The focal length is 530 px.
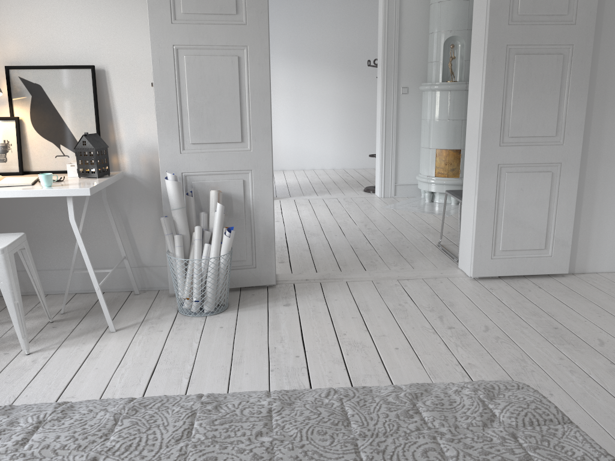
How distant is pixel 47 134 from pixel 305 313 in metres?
1.83

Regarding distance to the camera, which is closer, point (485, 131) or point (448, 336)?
point (448, 336)

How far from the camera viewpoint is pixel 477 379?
230 cm

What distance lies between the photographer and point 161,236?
11.1 feet

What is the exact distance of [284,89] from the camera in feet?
29.0

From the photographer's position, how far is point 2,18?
3004mm

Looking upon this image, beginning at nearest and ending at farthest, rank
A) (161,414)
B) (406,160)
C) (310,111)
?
1. (161,414)
2. (406,160)
3. (310,111)

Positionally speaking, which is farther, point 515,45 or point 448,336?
point 515,45

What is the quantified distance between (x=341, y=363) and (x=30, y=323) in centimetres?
176

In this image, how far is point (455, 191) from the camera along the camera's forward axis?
4.25 meters

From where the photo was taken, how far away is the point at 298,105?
29.3 ft

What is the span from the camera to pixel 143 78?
314 centimetres

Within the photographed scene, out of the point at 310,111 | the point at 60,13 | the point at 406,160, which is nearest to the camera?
the point at 60,13

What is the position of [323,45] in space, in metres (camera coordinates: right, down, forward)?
(0.26, -3.00, 8.73)

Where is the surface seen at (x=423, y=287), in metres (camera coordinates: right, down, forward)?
(0.74, 0.38, 3.43)

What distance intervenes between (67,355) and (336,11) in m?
7.50

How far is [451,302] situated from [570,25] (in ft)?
5.95

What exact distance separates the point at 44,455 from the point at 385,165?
5831mm

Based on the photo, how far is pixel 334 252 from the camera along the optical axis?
4236 mm

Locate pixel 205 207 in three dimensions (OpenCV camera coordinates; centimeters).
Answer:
(-62, -13, 323)

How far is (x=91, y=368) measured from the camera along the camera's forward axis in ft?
8.00

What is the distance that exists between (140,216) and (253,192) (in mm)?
723

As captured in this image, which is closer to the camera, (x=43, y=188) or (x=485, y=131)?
(x=43, y=188)
